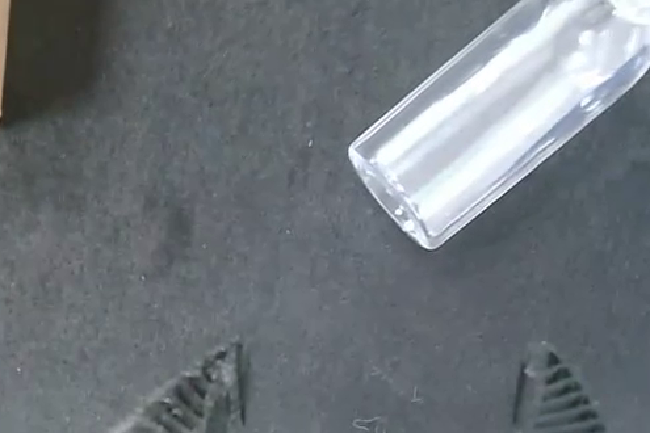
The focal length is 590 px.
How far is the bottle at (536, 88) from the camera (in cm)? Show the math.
True span ≈ 4.6 cm
Edge pixels: (487, 30), (574, 133)
Apparent span = sqrt((574 - 487)^2 + (133 - 30)^2) = 135 px
Depth = focal length * true span / apparent span = 590 * 4.6 / 135 = 20.1 cm
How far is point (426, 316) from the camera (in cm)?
22.0
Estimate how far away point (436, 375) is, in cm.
22.6
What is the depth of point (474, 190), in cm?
20.1
